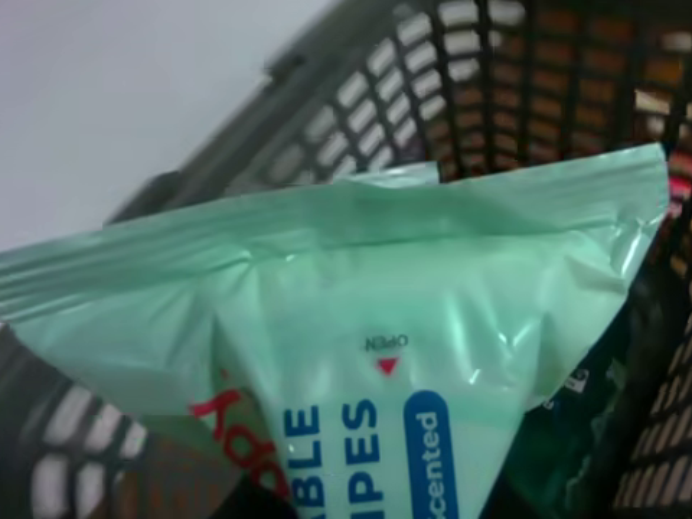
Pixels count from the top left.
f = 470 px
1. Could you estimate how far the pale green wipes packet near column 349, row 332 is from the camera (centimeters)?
Depth: 7.8 centimeters.
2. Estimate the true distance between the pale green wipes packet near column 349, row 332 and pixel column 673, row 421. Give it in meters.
Just about 0.274 meters.
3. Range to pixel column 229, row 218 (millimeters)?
The depth is 86 millimeters.
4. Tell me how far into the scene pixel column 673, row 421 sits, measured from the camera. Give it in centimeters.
It's roughly 25.7 centimeters from the lens.
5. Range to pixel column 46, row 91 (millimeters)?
Its depth is about 300 millimeters.
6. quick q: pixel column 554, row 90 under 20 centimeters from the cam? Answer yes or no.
no
